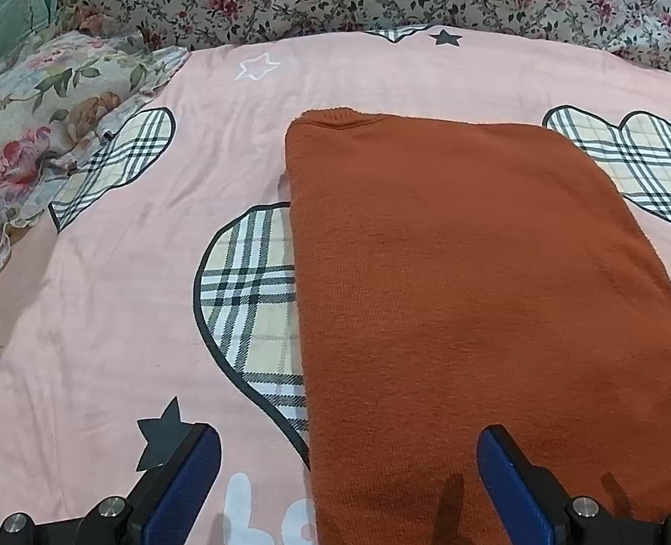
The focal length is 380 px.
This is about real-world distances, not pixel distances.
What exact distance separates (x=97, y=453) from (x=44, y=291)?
7.10 inches

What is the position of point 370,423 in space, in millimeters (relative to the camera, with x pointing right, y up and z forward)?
(14, -60, 143)

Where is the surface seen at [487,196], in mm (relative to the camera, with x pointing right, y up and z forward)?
(93, 49, 219)

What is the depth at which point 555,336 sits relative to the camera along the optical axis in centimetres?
15.5

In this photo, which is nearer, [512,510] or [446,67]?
[512,510]

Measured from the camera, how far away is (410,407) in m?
0.14

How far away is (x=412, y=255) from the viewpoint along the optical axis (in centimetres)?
19.1

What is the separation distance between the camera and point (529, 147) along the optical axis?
0.821 ft

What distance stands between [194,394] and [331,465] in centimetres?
9.8

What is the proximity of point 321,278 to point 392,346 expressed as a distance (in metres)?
0.05

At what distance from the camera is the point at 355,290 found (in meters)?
0.18

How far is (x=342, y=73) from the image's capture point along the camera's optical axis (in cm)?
39.7

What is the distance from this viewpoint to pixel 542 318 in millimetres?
162

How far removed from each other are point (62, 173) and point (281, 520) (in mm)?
476

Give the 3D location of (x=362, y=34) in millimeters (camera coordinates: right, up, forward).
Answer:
(33, 331, 450)

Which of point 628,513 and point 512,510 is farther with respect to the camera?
point 628,513

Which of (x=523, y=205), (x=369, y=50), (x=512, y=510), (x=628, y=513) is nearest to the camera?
(x=512, y=510)

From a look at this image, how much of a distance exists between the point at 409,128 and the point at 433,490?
244 mm

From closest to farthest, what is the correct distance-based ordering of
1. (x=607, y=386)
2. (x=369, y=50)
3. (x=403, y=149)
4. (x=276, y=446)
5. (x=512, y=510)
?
(x=512, y=510)
(x=607, y=386)
(x=276, y=446)
(x=403, y=149)
(x=369, y=50)

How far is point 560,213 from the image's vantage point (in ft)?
0.68

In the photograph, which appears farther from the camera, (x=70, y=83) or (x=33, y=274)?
(x=70, y=83)

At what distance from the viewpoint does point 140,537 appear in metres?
0.06

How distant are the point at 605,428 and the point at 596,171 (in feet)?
0.63
